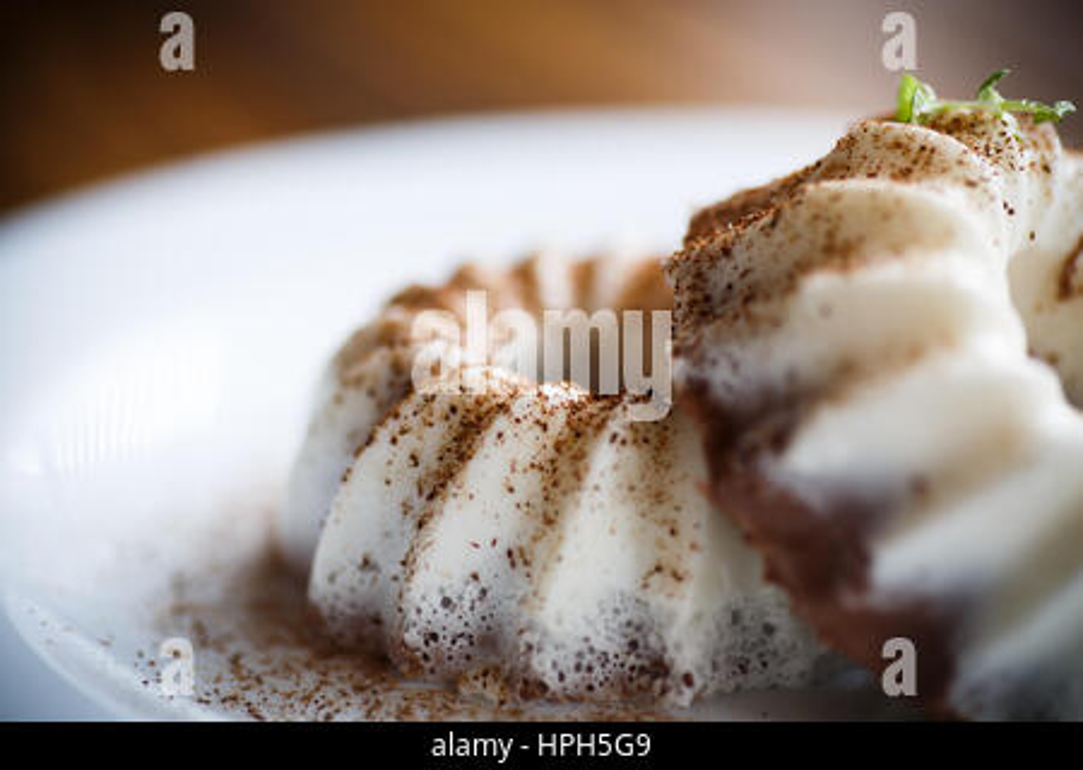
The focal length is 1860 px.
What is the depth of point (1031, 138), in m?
0.255
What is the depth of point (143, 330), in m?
0.360
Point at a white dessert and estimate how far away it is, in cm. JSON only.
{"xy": [530, 518], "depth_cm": 25.8}
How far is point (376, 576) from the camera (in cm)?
27.3
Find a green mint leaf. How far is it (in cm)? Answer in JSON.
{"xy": [985, 102], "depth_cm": 25.6}
